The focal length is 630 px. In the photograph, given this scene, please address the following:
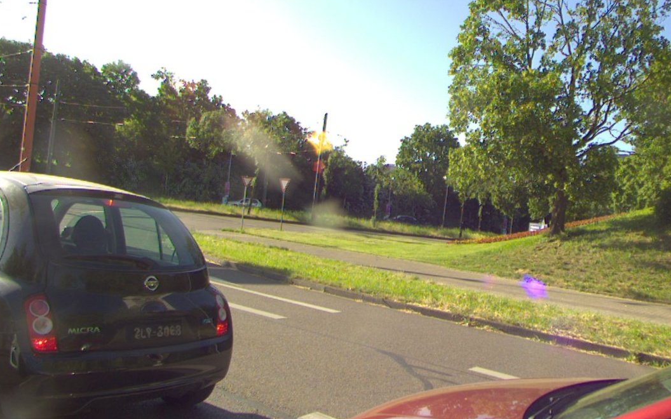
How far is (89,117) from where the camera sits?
6673 centimetres

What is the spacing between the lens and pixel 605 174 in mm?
19545

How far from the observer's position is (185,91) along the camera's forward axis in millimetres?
78938

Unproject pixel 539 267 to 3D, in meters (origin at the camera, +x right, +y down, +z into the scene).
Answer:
(6.86, 1.87, 20.37)

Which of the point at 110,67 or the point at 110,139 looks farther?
the point at 110,67

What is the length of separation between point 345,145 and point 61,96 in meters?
28.5

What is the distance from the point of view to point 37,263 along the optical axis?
360 cm

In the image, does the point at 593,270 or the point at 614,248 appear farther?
the point at 614,248

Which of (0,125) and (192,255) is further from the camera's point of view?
(0,125)

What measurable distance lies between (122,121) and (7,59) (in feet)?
40.6

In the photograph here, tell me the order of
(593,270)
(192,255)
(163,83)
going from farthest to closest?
(163,83) → (593,270) → (192,255)

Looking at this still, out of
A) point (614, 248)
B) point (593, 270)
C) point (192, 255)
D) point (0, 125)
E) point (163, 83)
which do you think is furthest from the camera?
point (163, 83)

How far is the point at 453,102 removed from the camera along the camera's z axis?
22.2m

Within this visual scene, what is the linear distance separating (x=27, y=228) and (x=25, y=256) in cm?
22

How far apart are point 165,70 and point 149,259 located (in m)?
78.4

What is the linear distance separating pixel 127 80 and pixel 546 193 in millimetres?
54258

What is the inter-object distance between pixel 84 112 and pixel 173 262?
67849mm

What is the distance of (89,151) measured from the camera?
238ft

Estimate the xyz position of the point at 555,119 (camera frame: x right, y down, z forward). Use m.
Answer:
(7.89, -3.13, 21.89)

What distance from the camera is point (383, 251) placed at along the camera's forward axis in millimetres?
28968

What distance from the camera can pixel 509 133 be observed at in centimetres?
2192

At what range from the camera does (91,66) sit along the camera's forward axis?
253 ft

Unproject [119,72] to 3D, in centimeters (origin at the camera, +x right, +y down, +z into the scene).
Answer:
(-2473, -1525, 7612)
